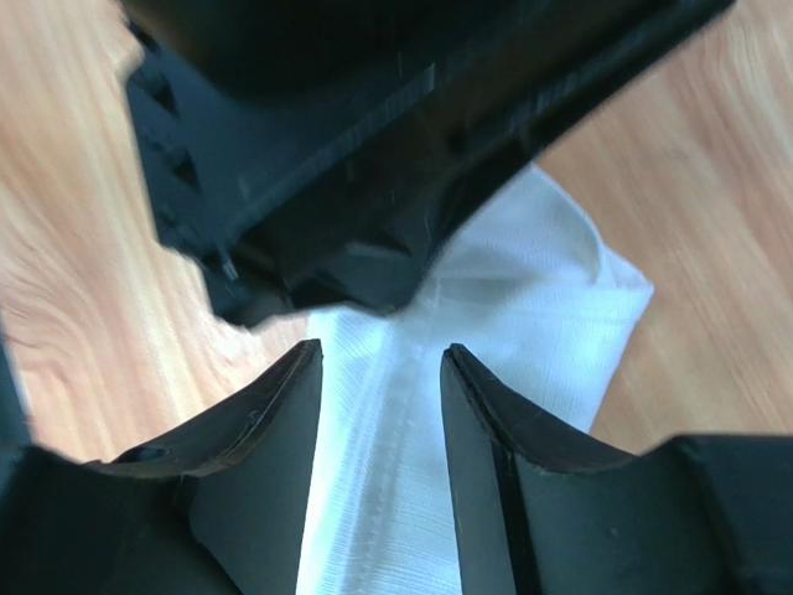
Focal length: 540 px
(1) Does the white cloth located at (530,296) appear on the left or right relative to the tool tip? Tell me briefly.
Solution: Hmm, right.
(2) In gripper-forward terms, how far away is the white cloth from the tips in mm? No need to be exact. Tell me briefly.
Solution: Roughly 30 mm.
